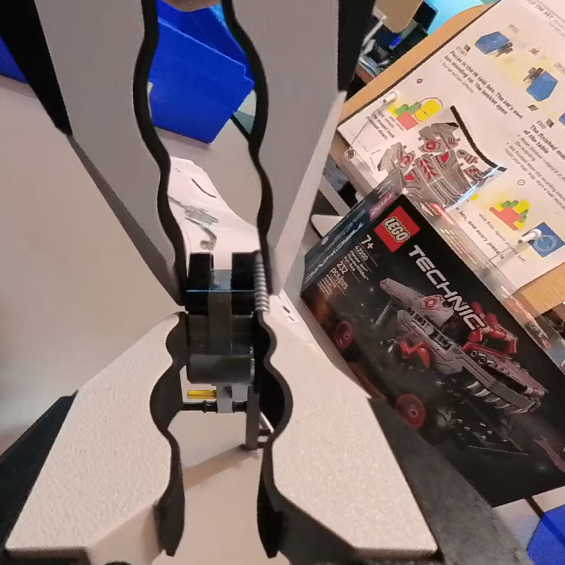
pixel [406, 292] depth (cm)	39
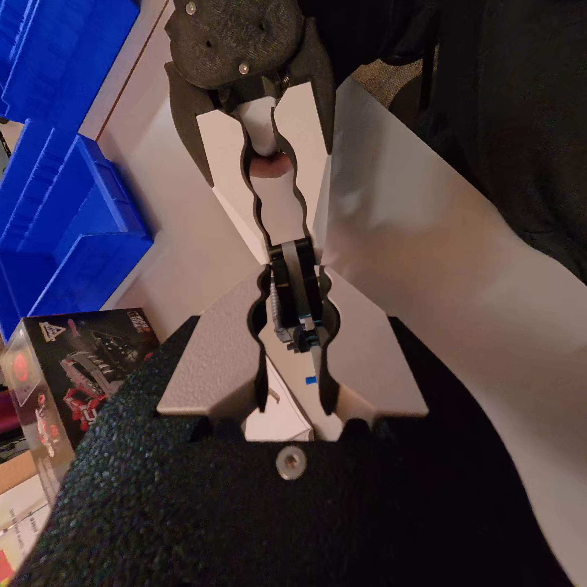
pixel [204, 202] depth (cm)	35
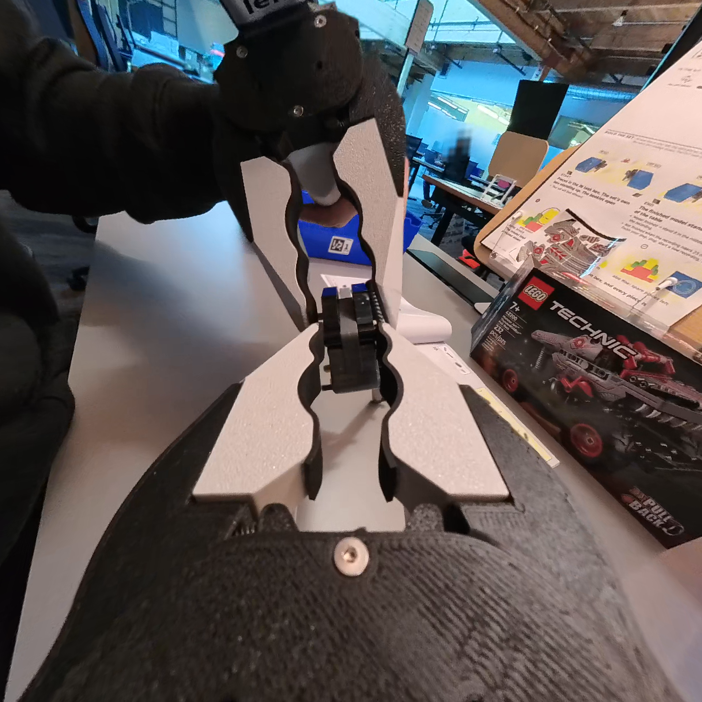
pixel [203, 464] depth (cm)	7
